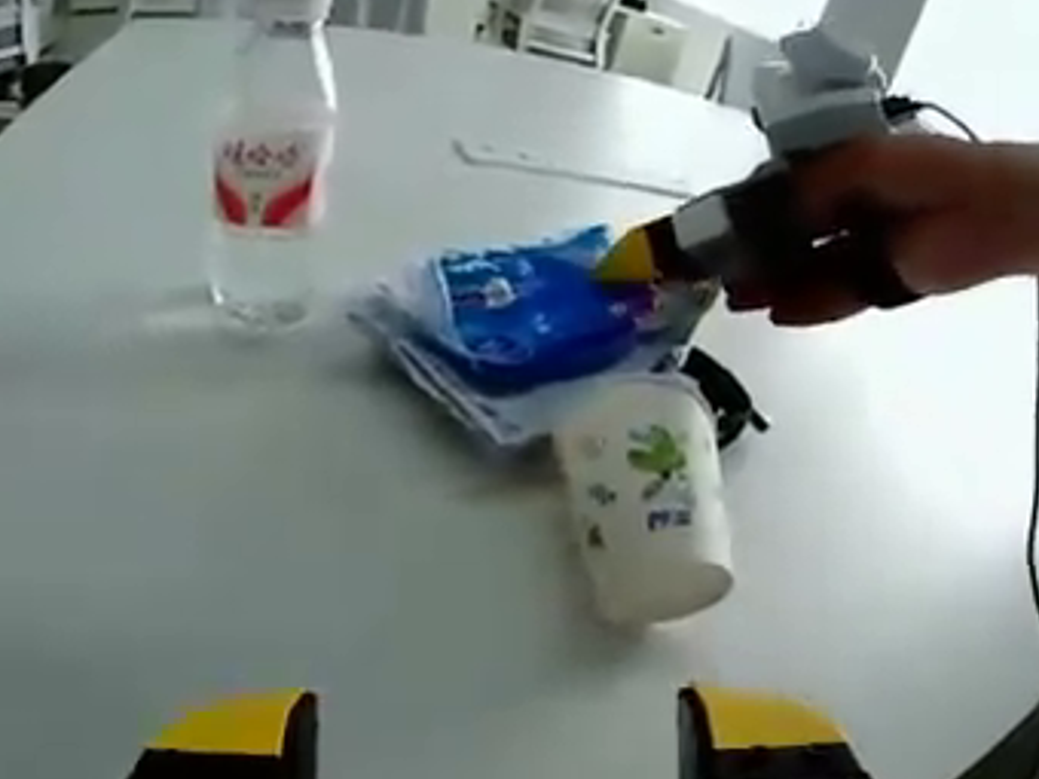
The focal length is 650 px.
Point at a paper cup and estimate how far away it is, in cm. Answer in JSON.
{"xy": [640, 441], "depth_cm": 23.1}
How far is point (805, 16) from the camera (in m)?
2.744
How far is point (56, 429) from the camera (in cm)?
22.8
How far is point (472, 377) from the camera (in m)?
0.288
